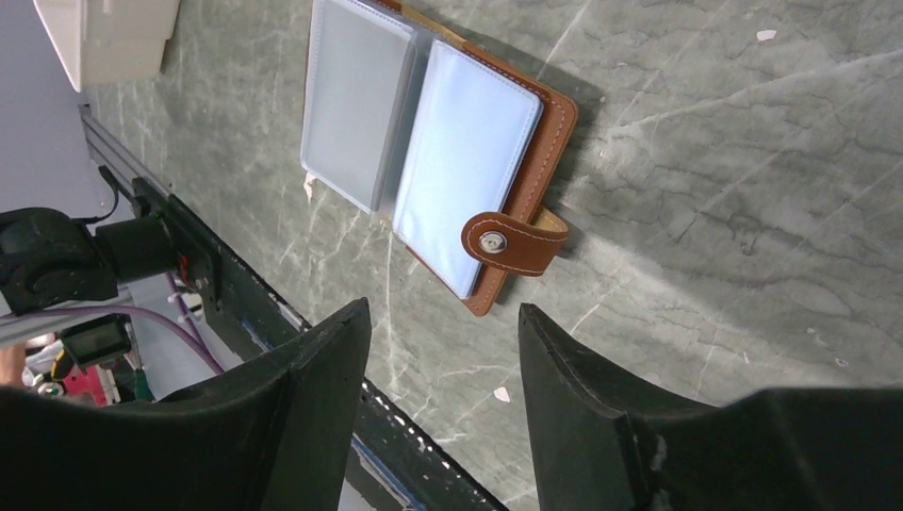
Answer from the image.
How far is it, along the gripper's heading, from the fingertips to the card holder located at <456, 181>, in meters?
0.066
